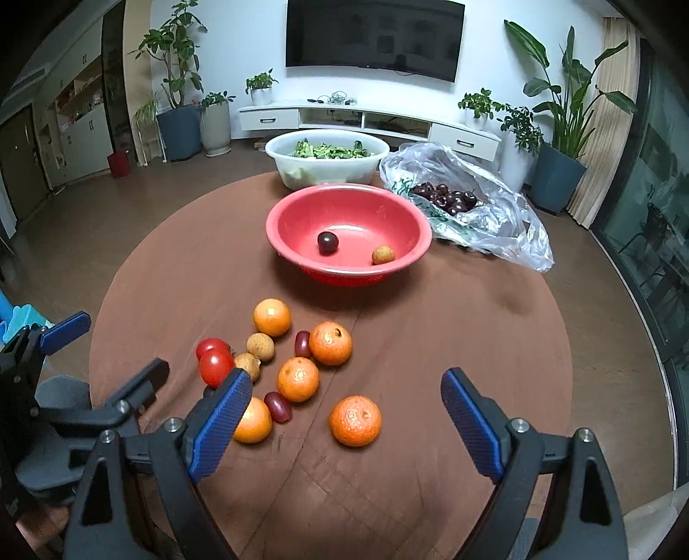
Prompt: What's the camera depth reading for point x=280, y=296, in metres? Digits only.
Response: 0.290

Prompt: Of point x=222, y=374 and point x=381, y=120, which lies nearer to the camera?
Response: point x=222, y=374

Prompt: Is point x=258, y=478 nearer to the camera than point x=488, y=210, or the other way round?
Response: point x=258, y=478

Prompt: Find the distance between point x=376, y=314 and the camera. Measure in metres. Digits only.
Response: 0.282

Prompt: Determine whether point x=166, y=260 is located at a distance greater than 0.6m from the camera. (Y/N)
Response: N

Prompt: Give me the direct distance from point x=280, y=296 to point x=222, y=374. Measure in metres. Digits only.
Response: 0.124

